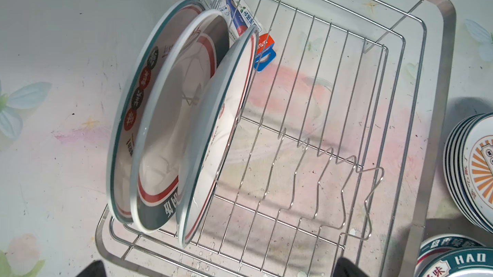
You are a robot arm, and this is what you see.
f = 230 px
**Question:** Using the frontmost plate seen at 182,13 as the anchor, say whether the dish rack seen at 296,212 is right or left of it in the image.
**Answer:** right

**Question:** Is the dish rack seen at 296,212 at a smaller or larger distance from the camera than the frontmost plate seen at 182,13? Say closer or farther.
**Answer:** farther

**Question:** In image coordinates, must the dish rack seen at 296,212 move up or down to reach the frontmost plate seen at 182,13?
**Answer:** up

